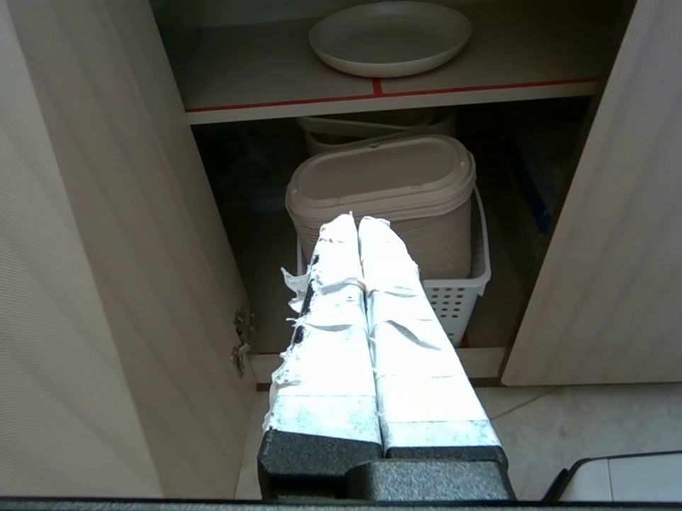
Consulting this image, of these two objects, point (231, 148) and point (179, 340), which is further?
point (231, 148)

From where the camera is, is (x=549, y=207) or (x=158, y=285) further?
(x=549, y=207)

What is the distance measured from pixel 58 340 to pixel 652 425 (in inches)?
32.59

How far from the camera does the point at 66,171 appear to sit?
309mm

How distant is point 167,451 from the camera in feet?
1.48

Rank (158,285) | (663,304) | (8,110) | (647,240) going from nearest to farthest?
(8,110) < (158,285) < (647,240) < (663,304)

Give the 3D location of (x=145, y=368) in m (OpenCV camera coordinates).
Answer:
(-0.177, 0.103, 0.410)

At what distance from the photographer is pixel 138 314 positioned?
399mm

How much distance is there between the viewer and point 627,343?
659mm

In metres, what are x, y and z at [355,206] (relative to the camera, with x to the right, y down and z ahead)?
(0.017, -0.059, 0.563)

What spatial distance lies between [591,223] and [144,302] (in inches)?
17.92

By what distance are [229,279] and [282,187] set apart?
0.48 metres

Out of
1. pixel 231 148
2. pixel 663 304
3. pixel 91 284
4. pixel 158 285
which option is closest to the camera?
pixel 91 284

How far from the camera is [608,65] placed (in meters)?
0.38

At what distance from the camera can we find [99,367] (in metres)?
0.34

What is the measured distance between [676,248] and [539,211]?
0.662 ft

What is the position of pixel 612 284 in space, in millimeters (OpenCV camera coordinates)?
(325, 35, 567)

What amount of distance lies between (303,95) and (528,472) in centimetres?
62.6

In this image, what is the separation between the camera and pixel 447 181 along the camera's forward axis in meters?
0.55

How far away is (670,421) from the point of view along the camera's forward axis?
2.407 feet

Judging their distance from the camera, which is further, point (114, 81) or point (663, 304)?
point (663, 304)

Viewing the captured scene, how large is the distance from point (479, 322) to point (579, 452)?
0.24 meters

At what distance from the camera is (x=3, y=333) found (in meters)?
0.26
